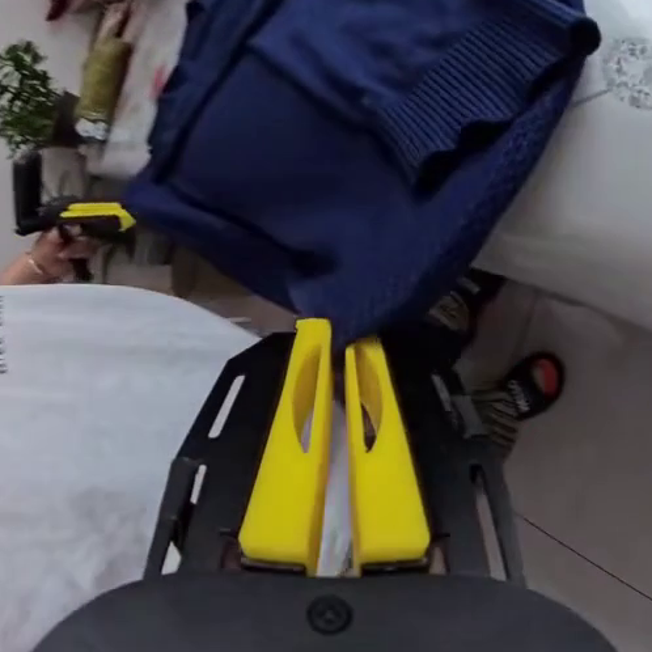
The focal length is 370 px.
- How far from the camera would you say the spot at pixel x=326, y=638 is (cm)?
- Roughly 4.0 cm
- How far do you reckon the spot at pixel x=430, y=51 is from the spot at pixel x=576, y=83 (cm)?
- Roughly 8.4 cm
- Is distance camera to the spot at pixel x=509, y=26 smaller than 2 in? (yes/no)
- No
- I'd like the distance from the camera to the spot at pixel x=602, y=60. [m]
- Roughly 0.107 m
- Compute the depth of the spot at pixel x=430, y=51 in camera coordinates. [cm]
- Roughly 16.6 cm
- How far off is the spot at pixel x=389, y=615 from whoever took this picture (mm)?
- Roughly 43 mm
